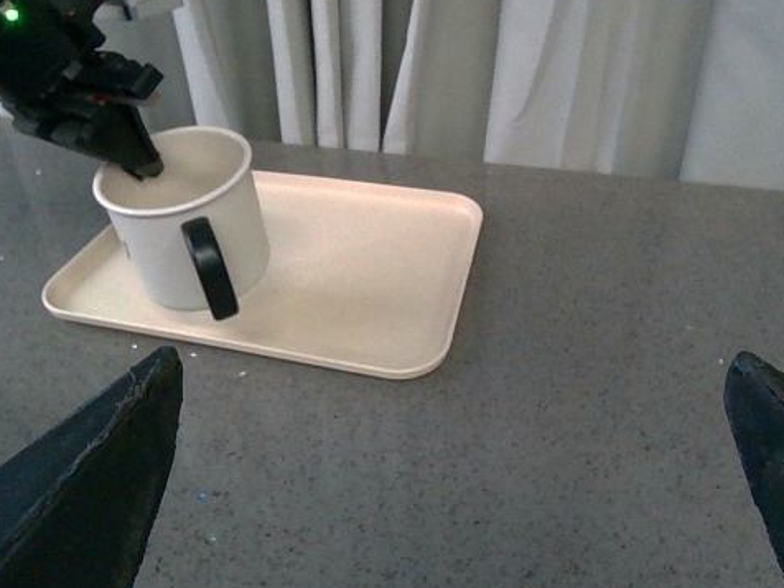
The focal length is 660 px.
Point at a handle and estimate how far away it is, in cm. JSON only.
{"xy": [200, 239], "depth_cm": 39.5}
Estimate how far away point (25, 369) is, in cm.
42.9
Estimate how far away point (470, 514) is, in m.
0.339
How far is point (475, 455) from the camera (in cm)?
37.0
